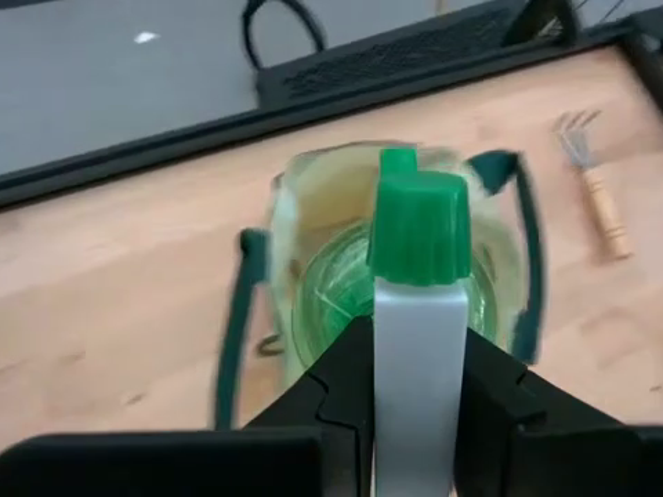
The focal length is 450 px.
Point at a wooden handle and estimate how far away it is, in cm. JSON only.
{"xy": [609, 222], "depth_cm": 41.8}
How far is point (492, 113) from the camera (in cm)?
44.3
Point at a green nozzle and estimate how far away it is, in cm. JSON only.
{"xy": [420, 236], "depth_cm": 6.7}
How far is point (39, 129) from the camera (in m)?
1.227
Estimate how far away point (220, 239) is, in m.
0.357
